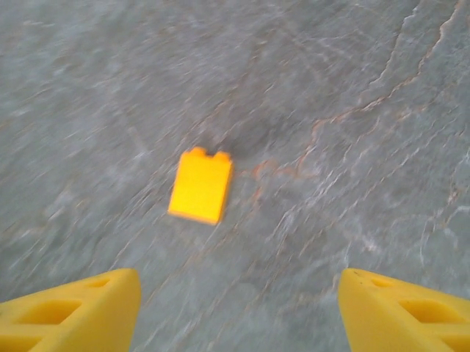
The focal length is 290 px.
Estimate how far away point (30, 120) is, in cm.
21.7
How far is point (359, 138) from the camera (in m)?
0.181
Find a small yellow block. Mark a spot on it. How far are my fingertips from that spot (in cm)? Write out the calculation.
Where the fingertips would meet: pixel (239, 281), depth ≈ 9.3 cm
Small yellow block: pixel (200, 194), depth ≈ 17.6 cm
Forward = object depth - fingertip depth = 17.6 - 9.3 = 8.3 cm
Right of the fingertips ≈ -2.4 cm
Down from the fingertips ≈ -2.2 cm
Straight-line distance = √(forward² + right² + down²) = √(8.3² + (-2.4)² + (-2.2)²) = 8.9 cm
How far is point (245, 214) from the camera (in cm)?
18.6
